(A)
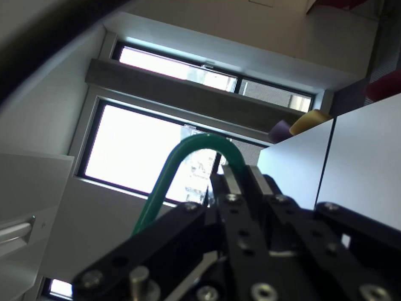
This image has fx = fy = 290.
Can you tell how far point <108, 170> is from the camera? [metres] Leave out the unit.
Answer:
3.56
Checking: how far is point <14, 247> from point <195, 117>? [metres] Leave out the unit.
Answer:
2.21
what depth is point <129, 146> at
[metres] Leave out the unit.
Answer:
3.59
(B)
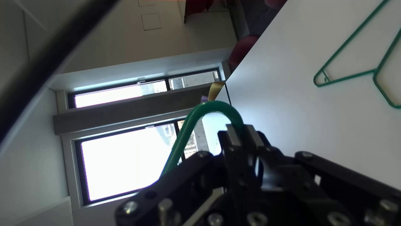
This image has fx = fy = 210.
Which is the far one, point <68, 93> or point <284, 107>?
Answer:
point <68, 93>
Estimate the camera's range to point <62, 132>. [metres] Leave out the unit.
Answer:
3.15
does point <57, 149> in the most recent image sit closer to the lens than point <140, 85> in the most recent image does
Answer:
yes
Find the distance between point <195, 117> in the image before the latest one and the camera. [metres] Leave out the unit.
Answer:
3.45
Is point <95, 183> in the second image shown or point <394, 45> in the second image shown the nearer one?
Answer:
point <394, 45> in the second image shown
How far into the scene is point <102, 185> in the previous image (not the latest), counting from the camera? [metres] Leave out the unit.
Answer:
3.33
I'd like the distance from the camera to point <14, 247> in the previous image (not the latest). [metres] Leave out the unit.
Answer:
1.98
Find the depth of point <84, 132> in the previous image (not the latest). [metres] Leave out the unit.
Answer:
3.44
